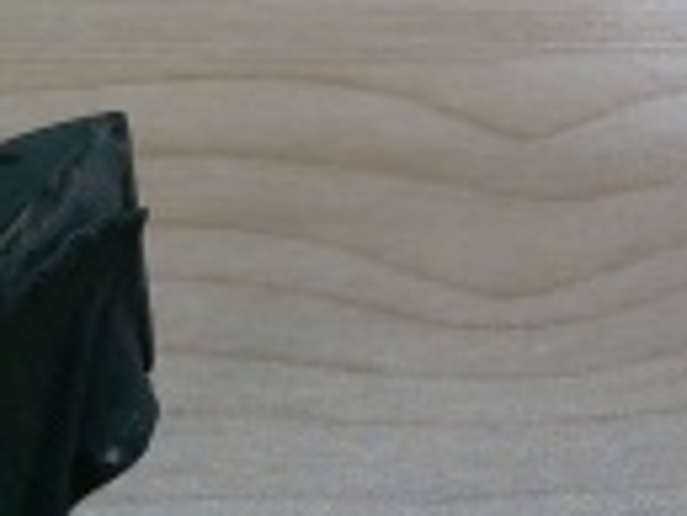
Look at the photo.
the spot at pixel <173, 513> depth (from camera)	0.151 metres
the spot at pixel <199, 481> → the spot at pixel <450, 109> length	0.073 metres
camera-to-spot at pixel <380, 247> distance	0.172 metres
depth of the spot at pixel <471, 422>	0.153 metres
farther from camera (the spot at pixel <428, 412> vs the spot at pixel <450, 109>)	the spot at pixel <450, 109>
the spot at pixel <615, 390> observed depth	0.154 metres
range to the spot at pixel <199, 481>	0.153 metres
